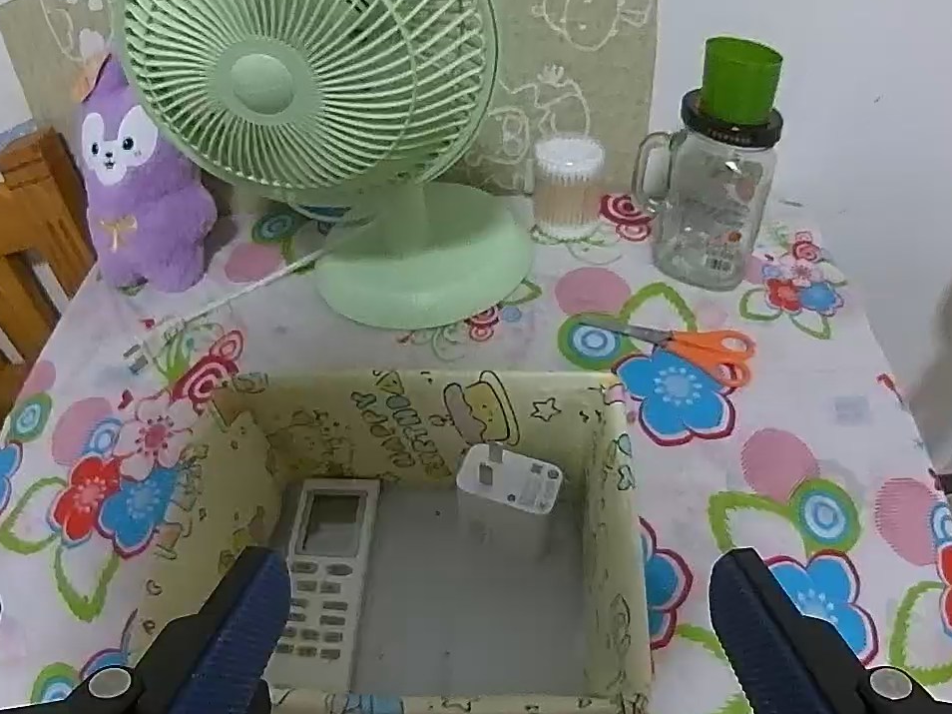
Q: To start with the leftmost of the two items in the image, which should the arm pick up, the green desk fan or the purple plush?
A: the purple plush
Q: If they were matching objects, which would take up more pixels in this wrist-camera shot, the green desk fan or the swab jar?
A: the green desk fan
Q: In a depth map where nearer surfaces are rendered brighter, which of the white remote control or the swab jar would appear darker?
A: the swab jar
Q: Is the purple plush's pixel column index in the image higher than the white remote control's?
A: no
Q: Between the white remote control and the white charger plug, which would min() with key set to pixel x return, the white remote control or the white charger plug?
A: the white remote control
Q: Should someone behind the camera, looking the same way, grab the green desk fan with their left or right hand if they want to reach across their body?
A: right
